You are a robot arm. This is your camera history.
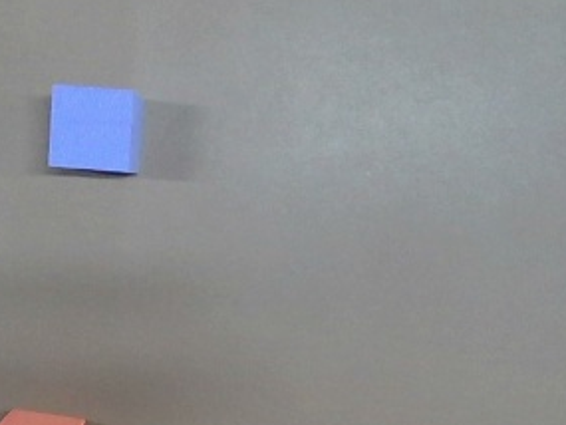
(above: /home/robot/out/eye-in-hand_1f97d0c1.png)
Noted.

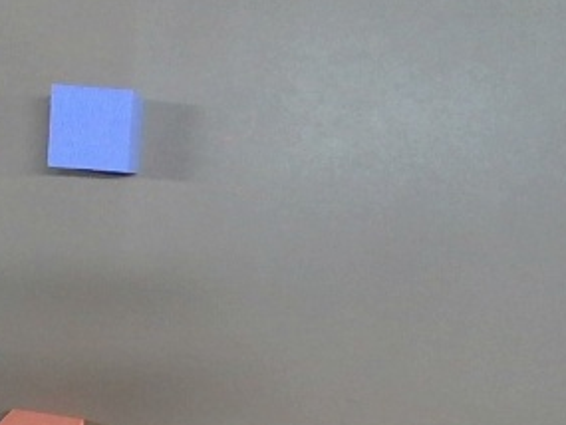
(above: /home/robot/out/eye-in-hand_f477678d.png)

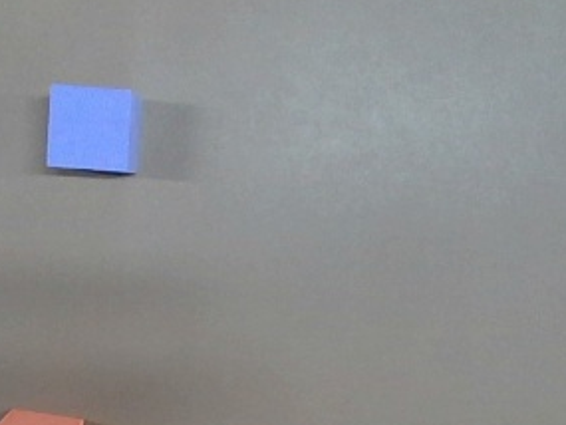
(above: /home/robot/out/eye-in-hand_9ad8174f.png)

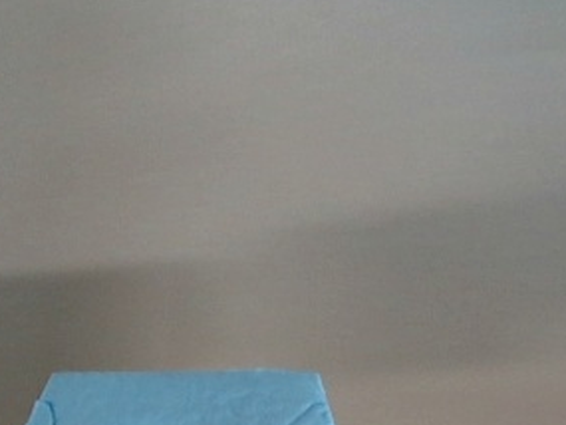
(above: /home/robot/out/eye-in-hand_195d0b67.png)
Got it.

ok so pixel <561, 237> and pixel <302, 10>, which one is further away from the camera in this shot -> Pixel <561, 237> sits farther back.
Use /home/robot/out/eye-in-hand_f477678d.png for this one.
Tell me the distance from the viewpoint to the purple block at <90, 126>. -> Around 56 centimetres.
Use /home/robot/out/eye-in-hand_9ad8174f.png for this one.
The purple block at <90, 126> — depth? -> Maybe 56 centimetres.
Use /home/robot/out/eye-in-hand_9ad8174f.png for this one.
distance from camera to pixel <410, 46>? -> 63 centimetres.
